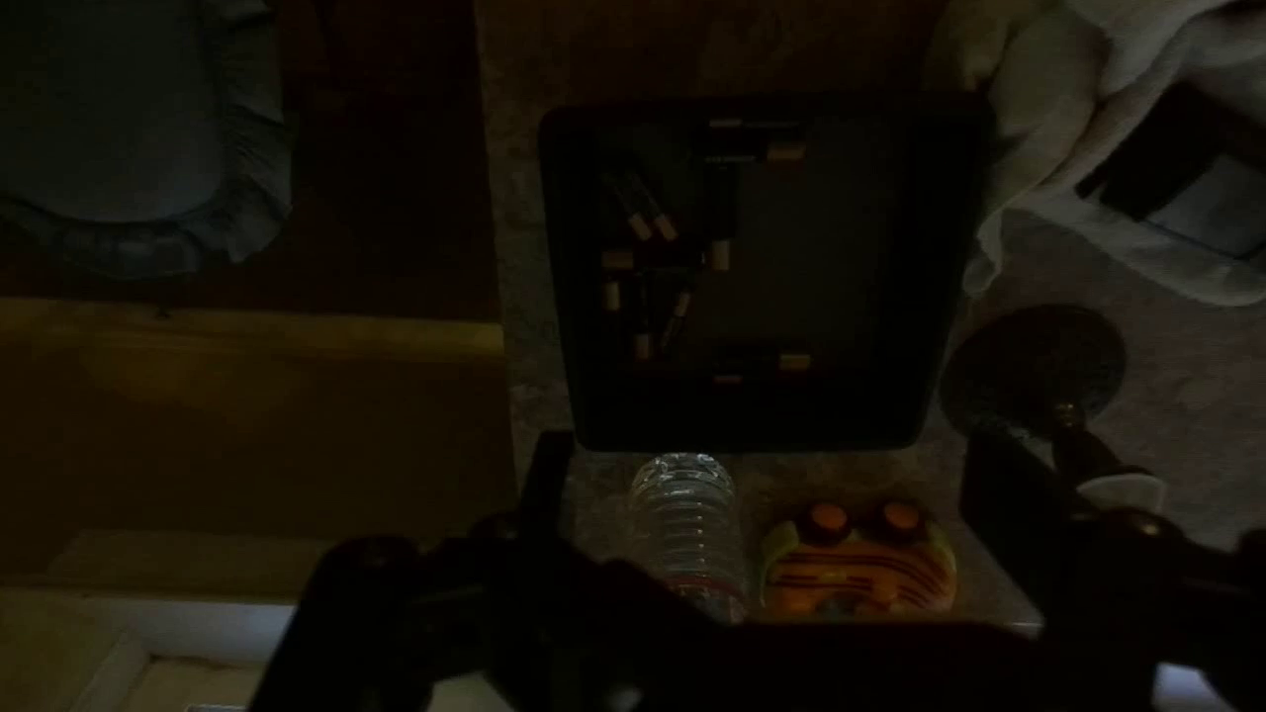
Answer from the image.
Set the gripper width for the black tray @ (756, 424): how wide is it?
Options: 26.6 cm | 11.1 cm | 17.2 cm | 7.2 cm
17.2 cm
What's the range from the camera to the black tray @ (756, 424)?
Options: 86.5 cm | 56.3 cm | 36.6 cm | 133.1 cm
36.6 cm
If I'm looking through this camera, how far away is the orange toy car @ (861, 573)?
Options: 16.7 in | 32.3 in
16.7 in
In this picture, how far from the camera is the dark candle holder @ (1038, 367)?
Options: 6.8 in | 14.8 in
14.8 in
